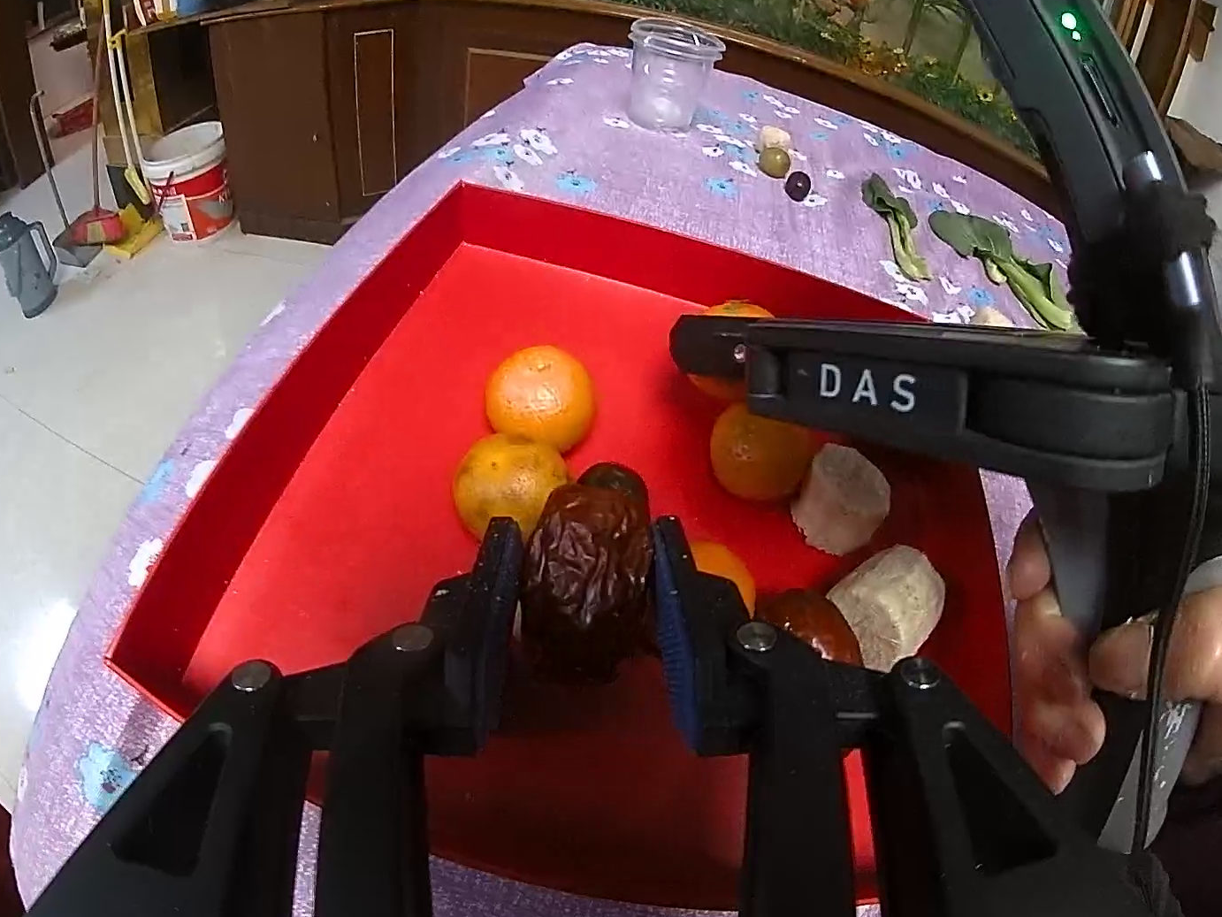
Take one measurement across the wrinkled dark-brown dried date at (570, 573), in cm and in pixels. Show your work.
Real span ≈ 2.5 cm
Edge pixels: (523, 574), (648, 573)
Span in the image = √((648 − 523)² + (574 − 573)²) = 125 px
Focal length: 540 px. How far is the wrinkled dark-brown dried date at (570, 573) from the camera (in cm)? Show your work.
Depth = focal length × real span / span in the image = 540 × 2.5 / 125 = 10.8 cm
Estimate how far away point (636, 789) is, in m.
0.112
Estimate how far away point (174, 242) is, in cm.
138.7
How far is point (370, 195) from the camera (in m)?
1.393
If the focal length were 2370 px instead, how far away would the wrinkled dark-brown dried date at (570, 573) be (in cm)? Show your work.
Depth = focal length × real span / span in the image = 2370 × 2.5 / 125 = 47.4 cm
